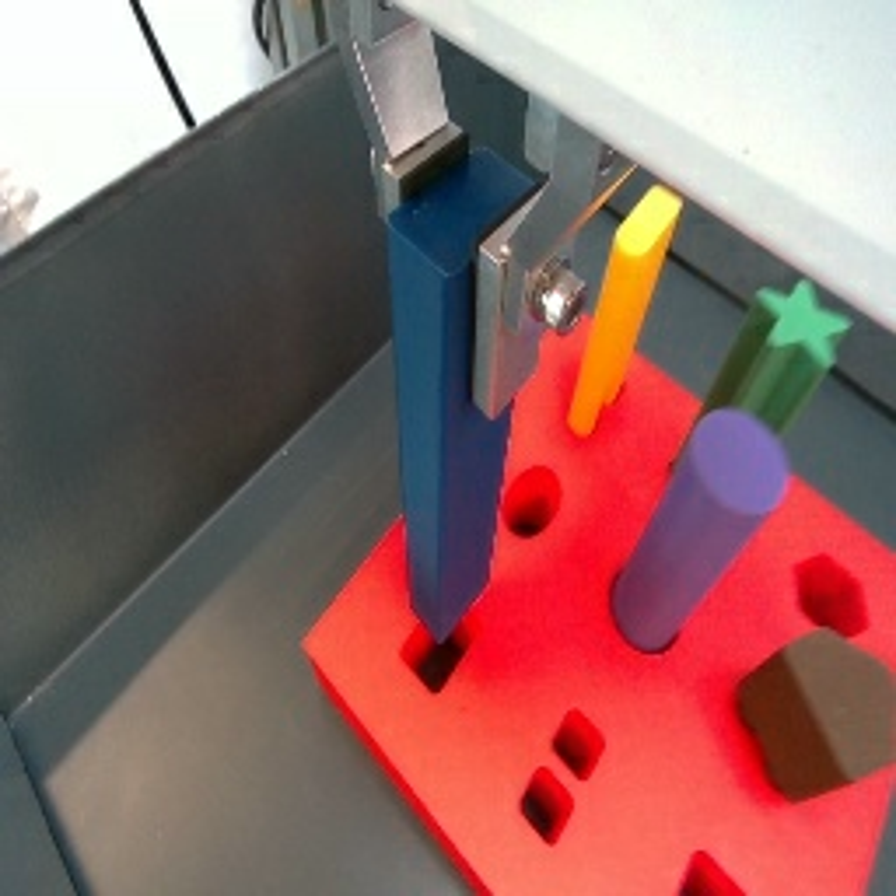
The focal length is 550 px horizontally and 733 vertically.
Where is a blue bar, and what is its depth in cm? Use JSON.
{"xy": [453, 456], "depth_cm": 16.3}
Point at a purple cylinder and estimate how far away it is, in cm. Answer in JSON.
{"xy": [733, 470], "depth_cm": 18.5}
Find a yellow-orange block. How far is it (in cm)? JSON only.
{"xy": [642, 239], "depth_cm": 23.2}
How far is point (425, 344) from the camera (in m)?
0.134
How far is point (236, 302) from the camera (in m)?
0.310
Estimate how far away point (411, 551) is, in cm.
22.1
